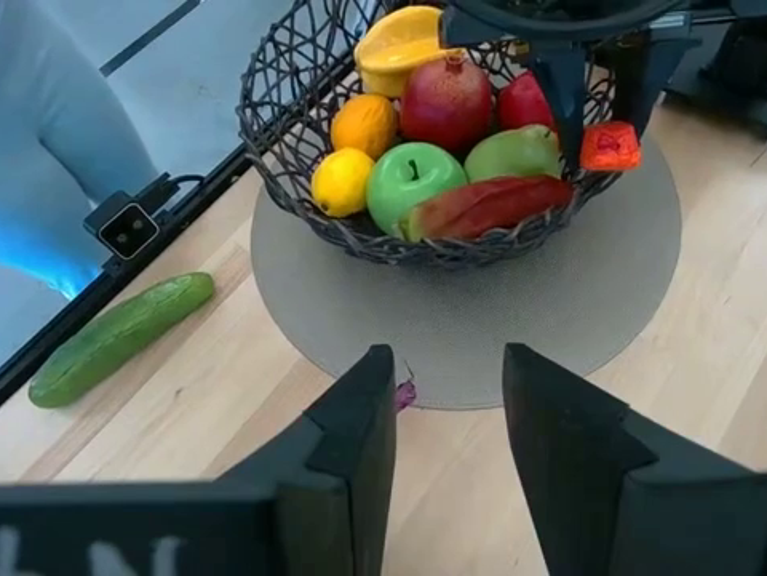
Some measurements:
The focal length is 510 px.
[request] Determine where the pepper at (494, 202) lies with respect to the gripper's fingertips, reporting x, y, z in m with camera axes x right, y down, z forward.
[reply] (0.051, -0.077, 0.244)
